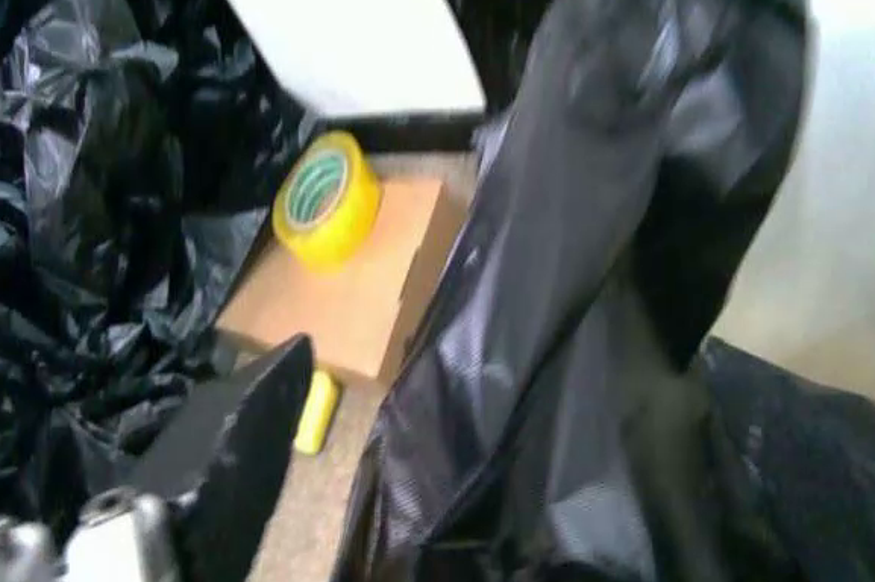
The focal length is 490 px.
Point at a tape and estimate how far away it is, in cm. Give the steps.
Pixel: (328, 199)
Edge pixels: (292, 171), (369, 233)
Size in pixels = √((369 - 292)² + (233 - 171)²) = 99 px
Actual size ≈ 12.0 cm
Distance from the camera = focal length × actual size / size in pixels = 490 × 12.0 / 99 = 59.4 cm
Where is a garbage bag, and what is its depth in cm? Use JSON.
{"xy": [135, 146], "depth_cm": 53.0}
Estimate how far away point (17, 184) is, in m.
0.518
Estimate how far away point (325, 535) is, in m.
0.521
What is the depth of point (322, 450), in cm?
56.2
